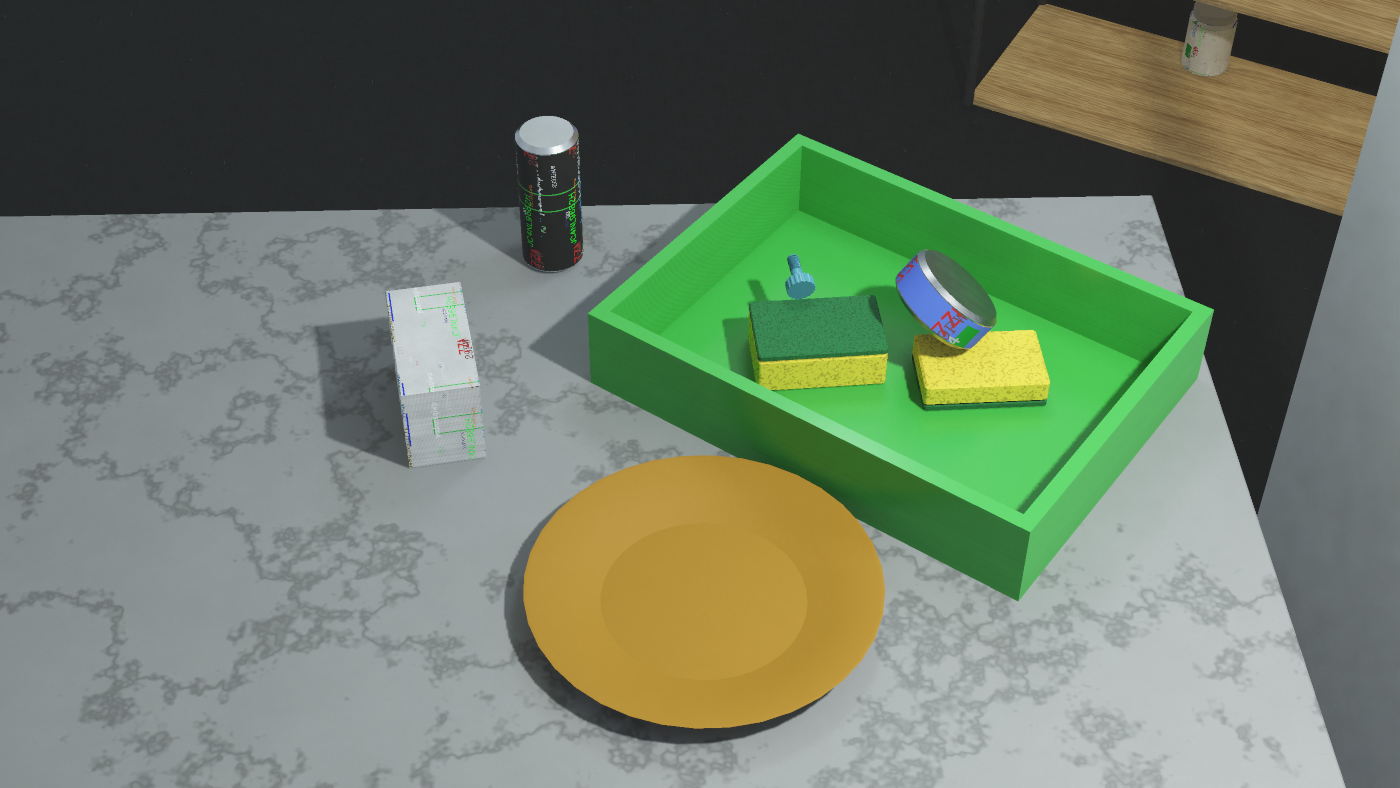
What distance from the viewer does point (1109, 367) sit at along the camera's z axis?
1679 mm

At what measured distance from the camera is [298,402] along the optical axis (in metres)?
1.65

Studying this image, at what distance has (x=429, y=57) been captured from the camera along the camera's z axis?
3.27 meters

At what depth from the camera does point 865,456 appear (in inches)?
59.35

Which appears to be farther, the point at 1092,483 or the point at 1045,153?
the point at 1045,153

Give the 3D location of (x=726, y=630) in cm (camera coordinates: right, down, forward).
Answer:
(1.9, 17.1, 146.9)

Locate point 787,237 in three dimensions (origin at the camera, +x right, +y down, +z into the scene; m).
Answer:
(0.078, -0.139, 1.800)

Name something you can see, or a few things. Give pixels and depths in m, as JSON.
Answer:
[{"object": "bolt", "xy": [798, 280], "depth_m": 1.662}, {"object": "box", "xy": [436, 374], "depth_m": 1.555}]

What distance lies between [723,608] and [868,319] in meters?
0.30

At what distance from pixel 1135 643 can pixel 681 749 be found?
34.1 centimetres

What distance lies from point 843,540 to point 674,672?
0.17 metres

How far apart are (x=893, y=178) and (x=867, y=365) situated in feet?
0.63

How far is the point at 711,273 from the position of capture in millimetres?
1737

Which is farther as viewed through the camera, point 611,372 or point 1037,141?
point 1037,141

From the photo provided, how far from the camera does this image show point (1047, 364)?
1681mm

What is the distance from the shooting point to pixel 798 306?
1.67m

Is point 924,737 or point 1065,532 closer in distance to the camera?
point 924,737

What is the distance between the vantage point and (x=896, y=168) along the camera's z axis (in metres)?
3.07
